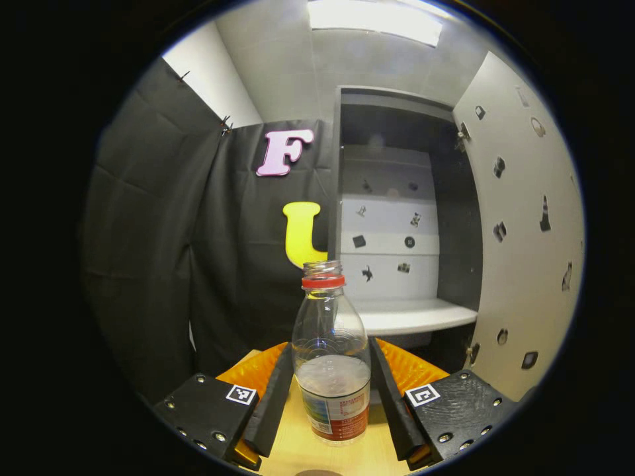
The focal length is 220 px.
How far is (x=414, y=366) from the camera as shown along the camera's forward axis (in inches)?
3.85

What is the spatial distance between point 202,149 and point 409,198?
1217mm

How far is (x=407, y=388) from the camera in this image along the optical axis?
7.7 centimetres

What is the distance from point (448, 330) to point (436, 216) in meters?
0.445

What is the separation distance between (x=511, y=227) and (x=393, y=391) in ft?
1.360

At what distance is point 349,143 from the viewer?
716 millimetres

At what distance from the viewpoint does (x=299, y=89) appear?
2.167 m

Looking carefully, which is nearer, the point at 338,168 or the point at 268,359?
the point at 268,359

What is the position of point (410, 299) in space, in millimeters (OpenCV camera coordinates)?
(299, 229, 608)

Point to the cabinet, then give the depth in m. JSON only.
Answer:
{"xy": [403, 317], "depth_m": 0.415}

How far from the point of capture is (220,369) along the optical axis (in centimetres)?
86.3

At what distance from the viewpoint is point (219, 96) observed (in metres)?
1.686

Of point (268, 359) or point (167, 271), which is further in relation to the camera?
point (167, 271)

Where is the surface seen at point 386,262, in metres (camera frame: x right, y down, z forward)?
(0.226, 0.092, 0.658)

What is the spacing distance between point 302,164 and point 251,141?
41.3 cm

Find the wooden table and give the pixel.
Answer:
(288, 450)

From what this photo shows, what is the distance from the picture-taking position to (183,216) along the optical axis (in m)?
0.964

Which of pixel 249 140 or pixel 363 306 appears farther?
pixel 249 140

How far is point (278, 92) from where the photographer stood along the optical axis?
2245 mm
